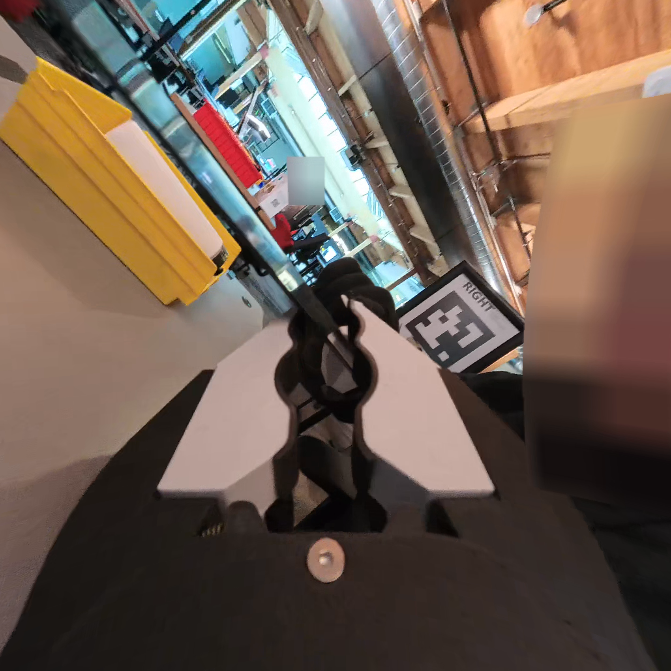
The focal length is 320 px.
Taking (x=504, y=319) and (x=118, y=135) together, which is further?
(x=504, y=319)

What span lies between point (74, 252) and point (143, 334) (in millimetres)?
119

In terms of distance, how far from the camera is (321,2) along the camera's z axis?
3.370 meters

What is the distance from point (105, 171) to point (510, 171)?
16.006ft

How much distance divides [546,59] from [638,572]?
402.9 centimetres

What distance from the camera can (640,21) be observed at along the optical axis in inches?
85.80

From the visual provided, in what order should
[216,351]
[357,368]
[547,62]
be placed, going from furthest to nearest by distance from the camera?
[547,62] > [216,351] > [357,368]

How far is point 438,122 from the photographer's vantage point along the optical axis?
139.73 inches

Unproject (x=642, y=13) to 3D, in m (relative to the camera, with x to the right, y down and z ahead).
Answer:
(1.986, -2.084, 2.145)

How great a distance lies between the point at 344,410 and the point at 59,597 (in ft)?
1.065

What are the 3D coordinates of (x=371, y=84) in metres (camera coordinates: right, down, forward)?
(0.409, -2.927, 3.769)

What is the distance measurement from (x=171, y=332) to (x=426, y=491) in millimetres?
448

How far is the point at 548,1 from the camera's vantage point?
8.484ft

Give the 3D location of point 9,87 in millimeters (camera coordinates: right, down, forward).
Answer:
(-465, -351, 445)

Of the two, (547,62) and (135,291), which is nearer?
(135,291)

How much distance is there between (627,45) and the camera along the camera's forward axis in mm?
2317

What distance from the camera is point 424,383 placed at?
9.0 centimetres

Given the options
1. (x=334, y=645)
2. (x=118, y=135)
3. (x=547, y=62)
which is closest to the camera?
(x=334, y=645)

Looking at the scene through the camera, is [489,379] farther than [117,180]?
Yes

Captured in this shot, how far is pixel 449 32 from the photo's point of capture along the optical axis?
135.21 inches

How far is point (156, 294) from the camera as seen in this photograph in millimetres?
450

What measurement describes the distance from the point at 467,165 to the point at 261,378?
15.490ft

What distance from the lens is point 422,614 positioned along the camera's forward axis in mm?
43
